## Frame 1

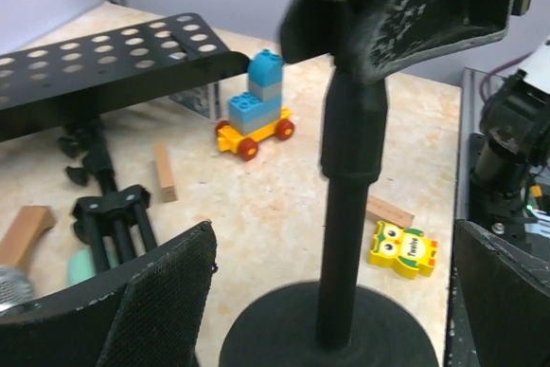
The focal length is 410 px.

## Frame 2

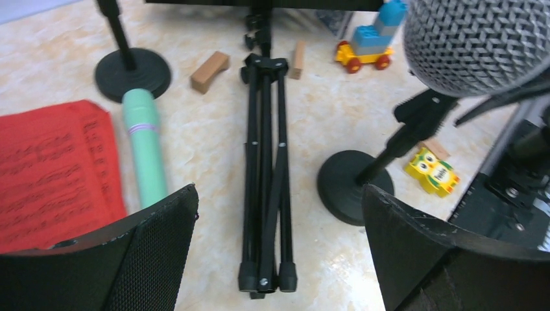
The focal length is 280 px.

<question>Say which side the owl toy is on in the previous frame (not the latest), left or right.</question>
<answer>right</answer>
